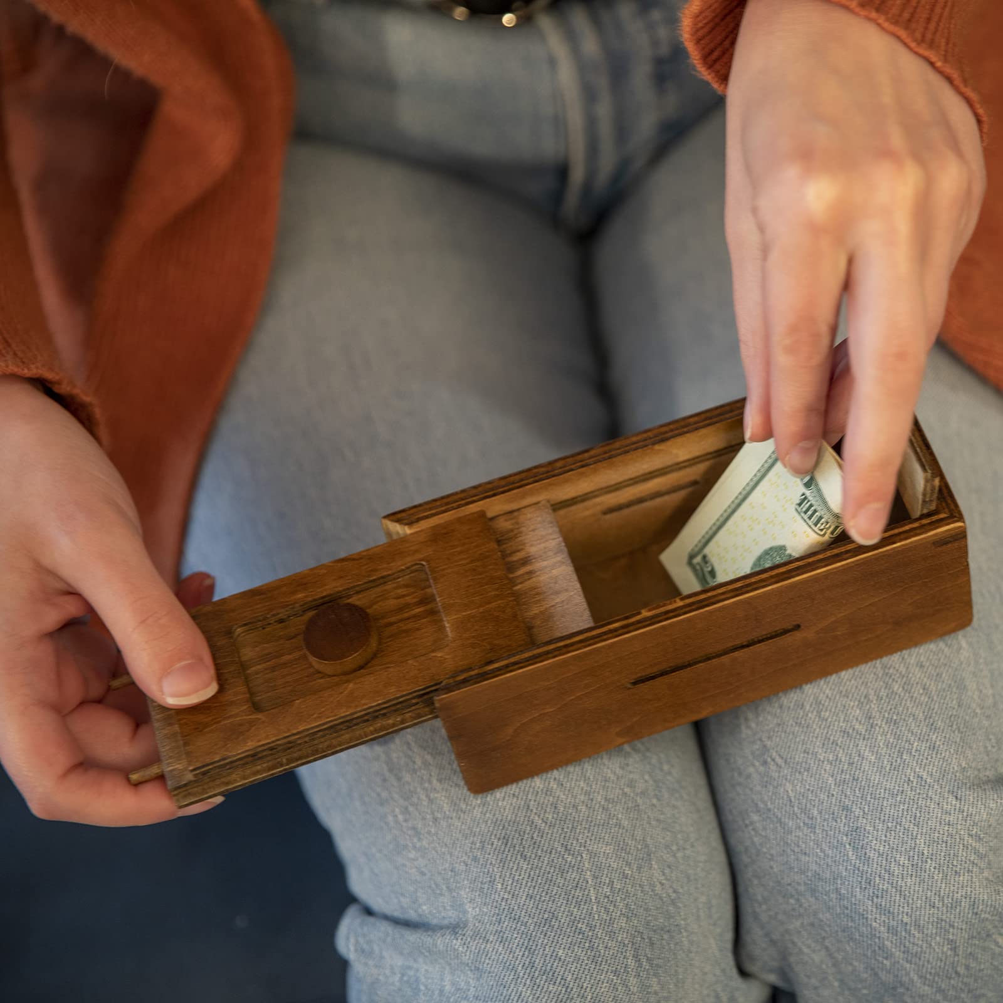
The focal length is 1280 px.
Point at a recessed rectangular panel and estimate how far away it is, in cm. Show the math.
Location: (390, 620)
Edge pixels: (244, 672), (436, 602)
Size in pixels = sqrt((436 - 244)**2 + (672 - 602)**2) = 204 px
True size ~ 5.2 cm
Depth = focal length * true size / size in pixels = 1280 * 5.2 / 204 = 32.6 cm
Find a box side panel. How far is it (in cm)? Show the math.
Location: (708, 660)
Edge pixels: (456, 745), (965, 572)
Size in pixels = sqrt((965 - 456)**2 + (745 - 572)**2) = 538 px
True size ~ 13.8 cm
Depth = focal length * true size / size in pixels = 1280 * 13.8 / 538 = 32.8 cm
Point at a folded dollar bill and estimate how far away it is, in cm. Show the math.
Location: (757, 518)
Edge pixels: (667, 570), (842, 469)
Size in pixels = sqrt((842 - 667)**2 + (570 - 469)**2) = 202 px
True size ~ 5.3 cm
Depth = focal length * true size / size in pixels = 1280 * 5.3 / 202 = 33.6 cm
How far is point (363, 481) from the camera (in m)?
0.40
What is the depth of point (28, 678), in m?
0.32
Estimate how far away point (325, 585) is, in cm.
32.8
